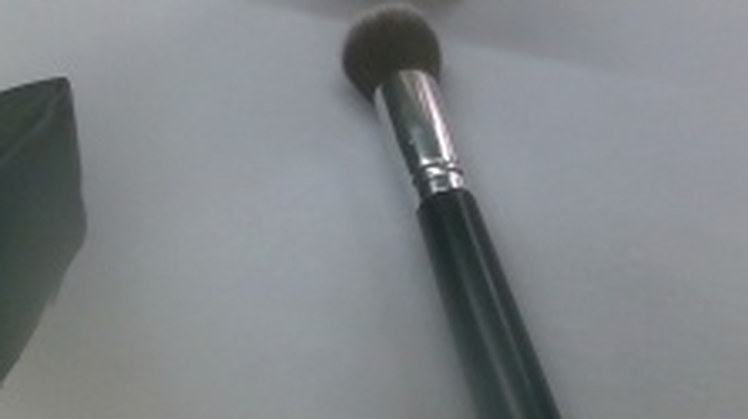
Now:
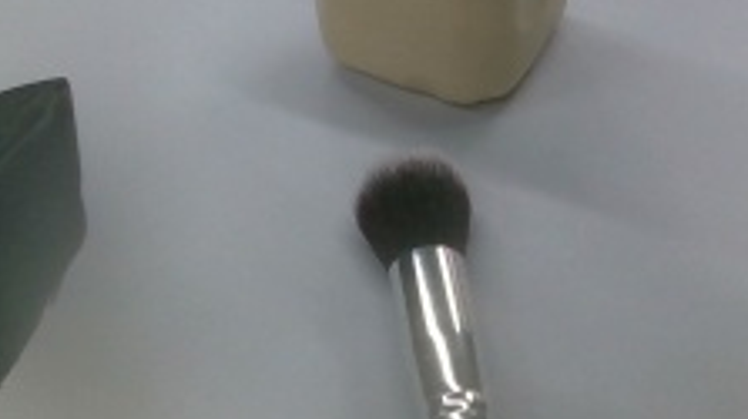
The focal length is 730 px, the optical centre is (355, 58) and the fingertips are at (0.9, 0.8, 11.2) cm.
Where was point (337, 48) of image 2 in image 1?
out of view
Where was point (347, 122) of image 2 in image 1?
[327, 10]
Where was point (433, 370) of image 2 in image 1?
[417, 149]
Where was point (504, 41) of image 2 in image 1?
out of view
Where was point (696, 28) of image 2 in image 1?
out of view
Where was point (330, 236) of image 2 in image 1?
[320, 92]
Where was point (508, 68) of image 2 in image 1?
out of view
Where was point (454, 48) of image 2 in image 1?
out of view
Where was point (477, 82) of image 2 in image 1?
out of view
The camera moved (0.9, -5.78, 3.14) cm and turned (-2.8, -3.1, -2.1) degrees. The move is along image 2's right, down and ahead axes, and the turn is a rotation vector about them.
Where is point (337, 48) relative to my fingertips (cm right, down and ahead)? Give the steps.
In image 1: out of view, so can't triangulate
Depth: about 28.0 cm
Right of the camera = (x - centre x) * depth / focal length = (337 - 355) * 28.0 / 730 = -0.7 cm
Down from the camera = (y - centre y) * depth / focal length = (48 - 58) * 28.0 / 730 = -0.4 cm
From the fingertips = (right, down, depth) - fingertips = (-0.7, -0.4, 28.0) - (0.9, 0.8, 11.2) = (-1.6, -1.2, 16.8) cm
If I closed now, would that point be between the fingertips? no
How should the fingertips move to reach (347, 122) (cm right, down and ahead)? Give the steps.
In image 1: (327, 10)
Lens distortion: small
With the camera's turn undone = (327, 10) rotated by (2.8, 3.1, 2.1) degrees = (369, -26)
Shift in y = -26 - 122 = -148 px
Pixels from centre = -26 - 58 = -84 px
Depth = (focal length * move down - pixels from centre * move ahead) / shift = (730 * (-5.78) - (-84) * 3.14) / (-148) = (-4219.4 - (-263.76)) / (-148) = -3955.64 / (-148) = 26.7 cm
Right of the camera = (x - centre x) * depth / focal length = (347 - 355) * 26.7 / 730 = -0.3 cm
Down from the camera = (y - centre y) * depth / focal length = (122 - 58) * 26.7 / 730 = 2.3 cm
From the fingertips = (right, down, depth) - fingertips = (-0.3, 2.3, 26.7) - (0.9, 0.8, 11.2) = (-1.2, 1.5, 15.5) cm
If I closed now, would that point be between the fingertips? no
